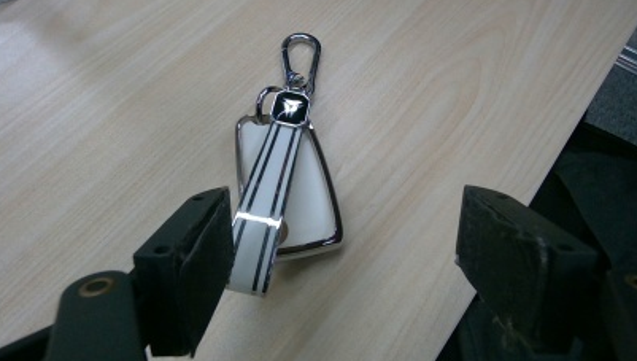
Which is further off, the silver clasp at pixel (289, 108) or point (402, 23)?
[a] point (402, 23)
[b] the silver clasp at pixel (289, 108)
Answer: a
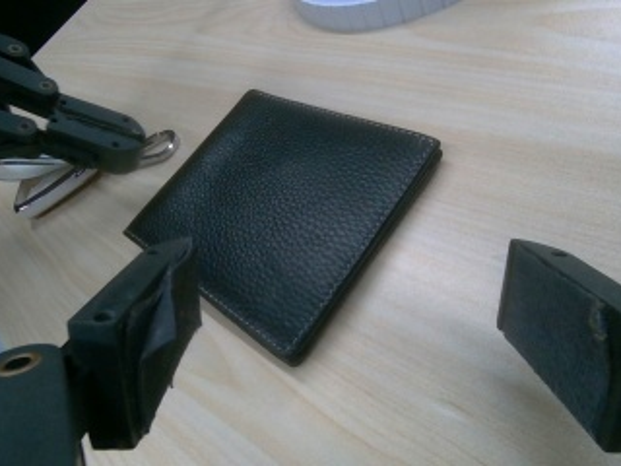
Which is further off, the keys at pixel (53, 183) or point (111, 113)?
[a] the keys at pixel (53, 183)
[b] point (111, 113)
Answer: a
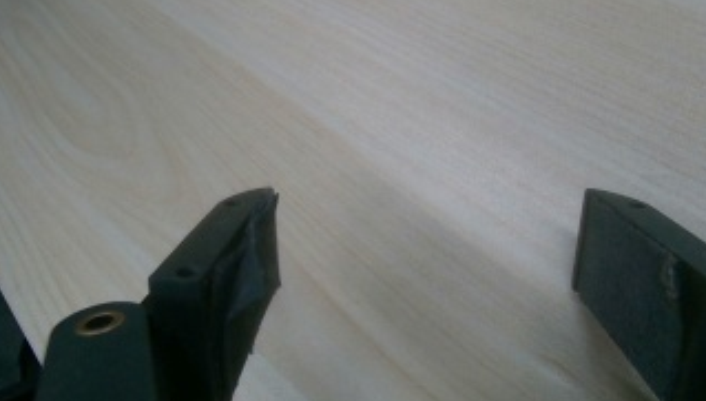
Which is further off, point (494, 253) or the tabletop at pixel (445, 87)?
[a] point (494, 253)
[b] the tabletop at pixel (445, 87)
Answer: b
